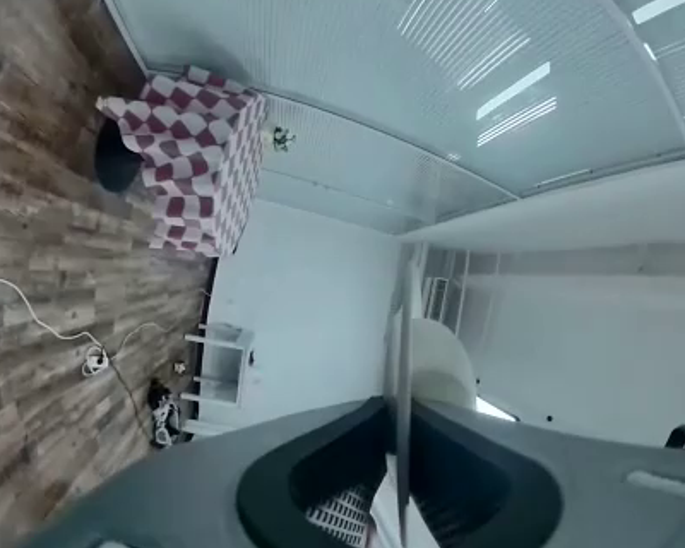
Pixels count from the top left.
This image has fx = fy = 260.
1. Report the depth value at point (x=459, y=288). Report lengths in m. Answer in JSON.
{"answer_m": 3.49}
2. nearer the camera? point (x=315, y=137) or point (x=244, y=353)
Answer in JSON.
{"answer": "point (x=315, y=137)"}
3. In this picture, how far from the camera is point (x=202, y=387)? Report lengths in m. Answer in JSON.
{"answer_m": 3.33}
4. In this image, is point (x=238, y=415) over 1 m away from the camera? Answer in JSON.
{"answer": true}
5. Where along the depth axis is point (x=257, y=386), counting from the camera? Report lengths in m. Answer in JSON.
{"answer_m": 3.16}
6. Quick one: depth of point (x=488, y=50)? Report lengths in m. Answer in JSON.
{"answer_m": 0.61}
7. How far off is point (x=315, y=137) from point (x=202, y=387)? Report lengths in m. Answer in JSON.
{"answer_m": 3.49}
